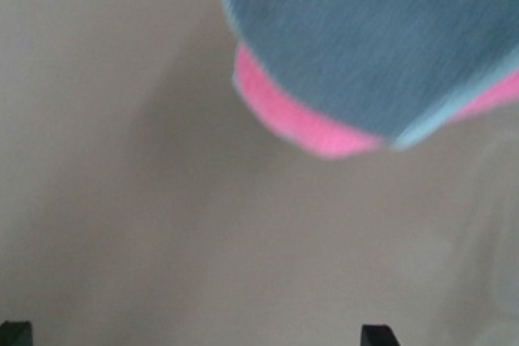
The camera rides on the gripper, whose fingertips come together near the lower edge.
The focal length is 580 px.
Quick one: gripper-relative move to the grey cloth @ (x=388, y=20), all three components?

Right 3.0 inches; up 3.8 inches; forward 3.8 inches

